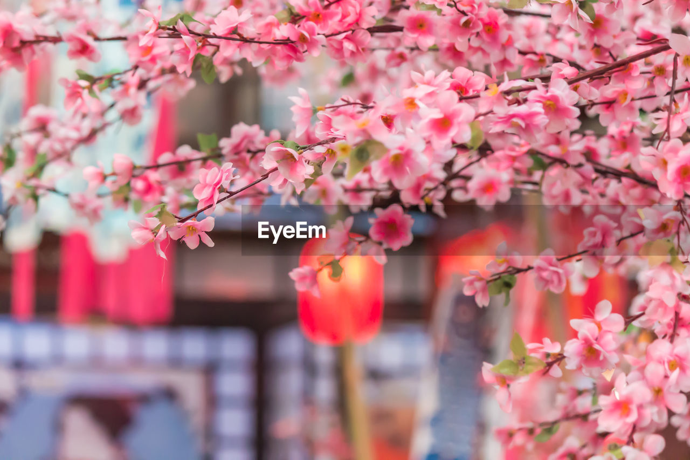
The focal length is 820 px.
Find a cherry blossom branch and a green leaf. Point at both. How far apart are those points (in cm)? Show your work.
Cherry blossom branch: pixel (587, 73), depth: about 70.5 cm
Green leaf: pixel (364, 156), depth: about 58.7 cm
Offset across the image: about 21.1 cm
Depth offset = 70.5 - 58.7 = 11.8 cm
Total distance = sqrt(offset across the image^2 + depth offset^2) = sqrt(21.1^2 + 11.8^2) = 24.2 cm
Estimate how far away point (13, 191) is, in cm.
93.8
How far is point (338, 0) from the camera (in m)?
0.753
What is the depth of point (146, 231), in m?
0.686
